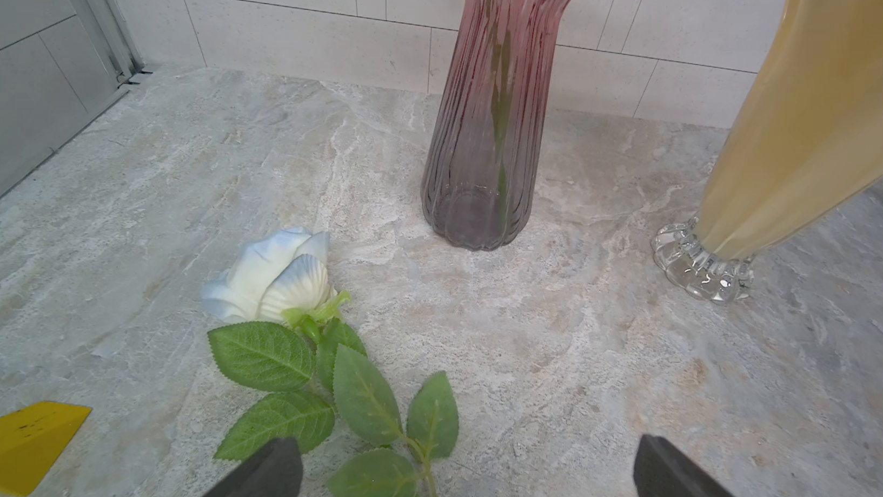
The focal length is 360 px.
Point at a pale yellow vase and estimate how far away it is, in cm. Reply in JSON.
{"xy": [882, 67], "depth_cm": 18.4}
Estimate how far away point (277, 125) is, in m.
0.40
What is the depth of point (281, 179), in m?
0.35
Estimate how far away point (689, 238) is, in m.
0.33
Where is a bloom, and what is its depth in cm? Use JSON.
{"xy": [276, 277], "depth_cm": 21.1}
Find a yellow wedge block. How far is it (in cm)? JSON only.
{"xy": [49, 424], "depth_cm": 18.4}
